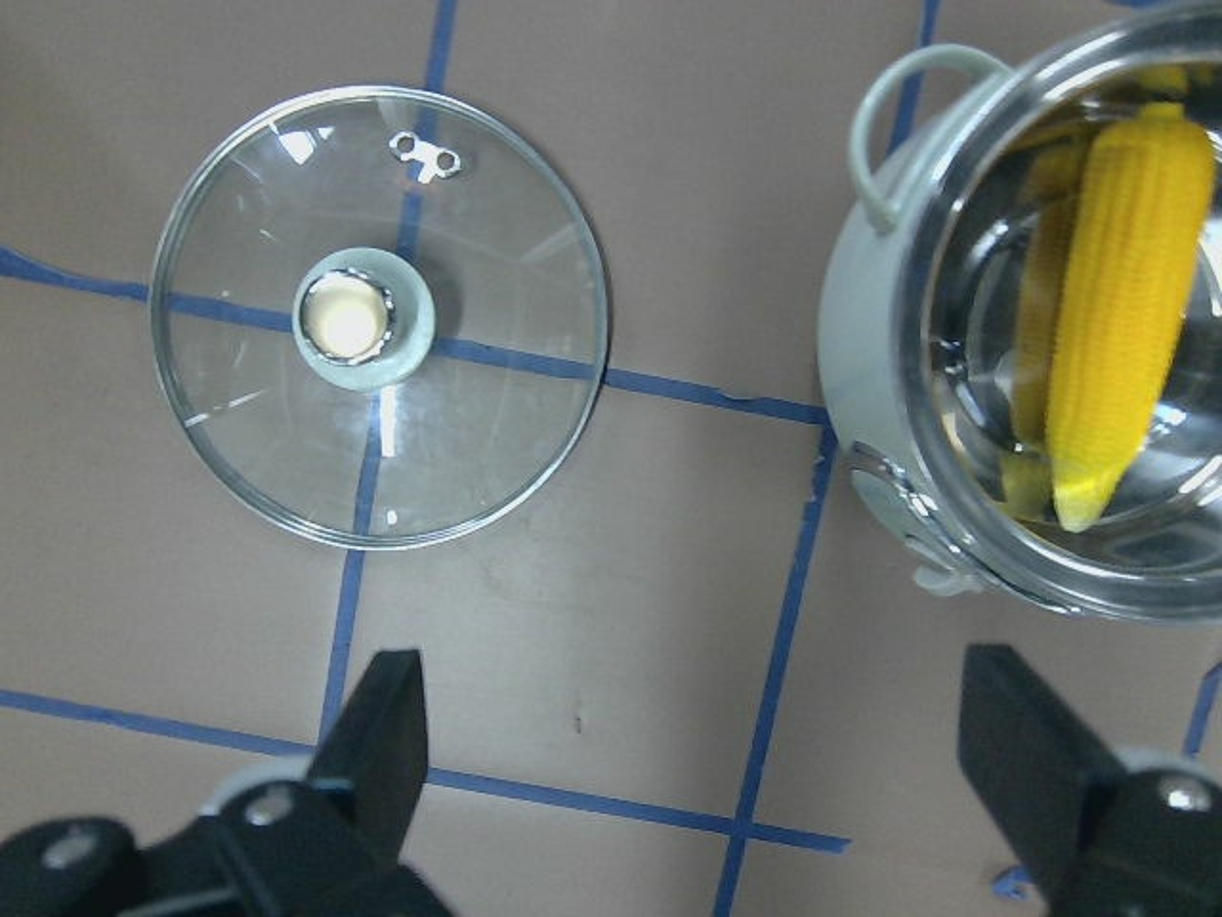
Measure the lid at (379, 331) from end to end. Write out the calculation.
Real span ≈ 23.8 cm
Opposite edges: (379, 86), (379, 547)
Apparent span = 547 - 86 = 461 px
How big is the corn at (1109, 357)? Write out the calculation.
Real span ≈ 18.4 cm
Opposite edges: (1073, 529), (1165, 102)
Apparent span = √((1165 - 1073)² + (529 - 102)²) = 437 px
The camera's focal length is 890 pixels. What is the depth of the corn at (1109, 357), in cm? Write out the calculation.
Depth = focal length · real span / apparent span = 890 · 18.4 / 437 = 37.5 cm
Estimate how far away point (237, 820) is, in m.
0.095
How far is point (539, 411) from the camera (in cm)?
47.3
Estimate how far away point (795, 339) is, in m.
0.468
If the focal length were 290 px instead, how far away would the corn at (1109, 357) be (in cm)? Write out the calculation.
Depth = focal length · real span / apparent span = 290 · 18.4 / 437 = 12.2 cm
